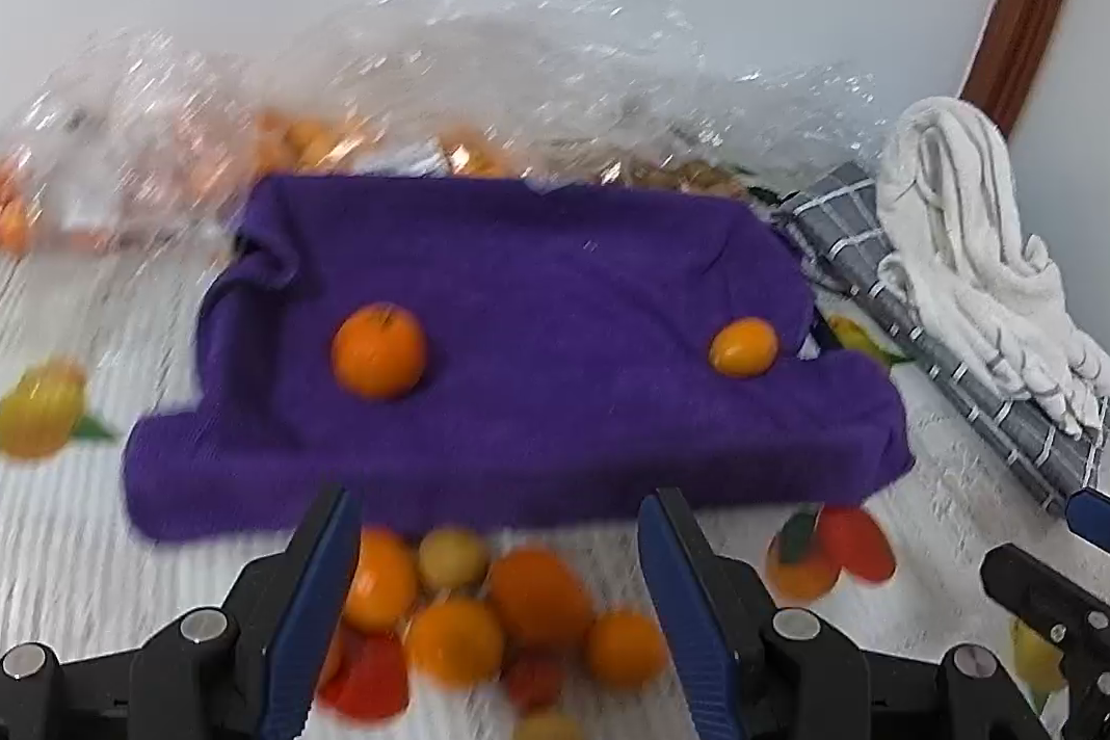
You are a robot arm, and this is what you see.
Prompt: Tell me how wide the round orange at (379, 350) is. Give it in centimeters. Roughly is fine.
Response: 4 centimeters.

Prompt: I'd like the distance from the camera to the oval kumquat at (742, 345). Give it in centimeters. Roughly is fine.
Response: 33 centimeters.

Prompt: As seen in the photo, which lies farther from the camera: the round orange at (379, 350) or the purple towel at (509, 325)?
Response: The purple towel.

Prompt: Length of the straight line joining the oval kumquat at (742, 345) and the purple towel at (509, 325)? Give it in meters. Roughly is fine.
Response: 0.13 meters.

